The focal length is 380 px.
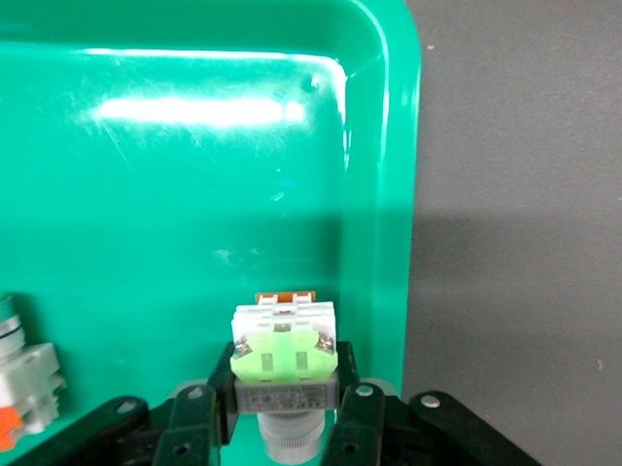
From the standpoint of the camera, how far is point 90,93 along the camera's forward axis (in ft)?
0.529

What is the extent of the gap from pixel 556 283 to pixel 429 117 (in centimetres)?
10.1

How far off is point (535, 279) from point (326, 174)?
0.371ft

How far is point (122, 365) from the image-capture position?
0.185m

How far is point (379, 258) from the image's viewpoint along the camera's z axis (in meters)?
0.148

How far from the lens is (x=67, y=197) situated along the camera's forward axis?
6.67 inches

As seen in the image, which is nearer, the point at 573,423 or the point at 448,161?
the point at 448,161

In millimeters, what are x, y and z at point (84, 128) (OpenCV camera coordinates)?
(-101, -48, 164)

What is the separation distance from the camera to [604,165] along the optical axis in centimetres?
17.1

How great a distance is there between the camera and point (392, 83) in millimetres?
135

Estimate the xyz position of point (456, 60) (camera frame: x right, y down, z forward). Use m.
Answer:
(0.062, -0.077, 0.162)

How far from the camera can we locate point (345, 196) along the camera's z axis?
0.558 feet

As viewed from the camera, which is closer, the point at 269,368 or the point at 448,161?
the point at 269,368

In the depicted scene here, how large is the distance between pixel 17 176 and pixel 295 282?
0.440 ft

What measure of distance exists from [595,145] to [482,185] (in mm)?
54

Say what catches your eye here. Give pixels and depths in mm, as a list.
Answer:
- orange-marked pale button (24,379): 165 mm
- green-marked pale button (285,355): 133 mm
- green tray (193,193): 170 mm

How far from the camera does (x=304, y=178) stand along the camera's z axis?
0.554ft

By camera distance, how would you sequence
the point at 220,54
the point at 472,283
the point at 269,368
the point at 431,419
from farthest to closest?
the point at 472,283 > the point at 220,54 > the point at 269,368 > the point at 431,419
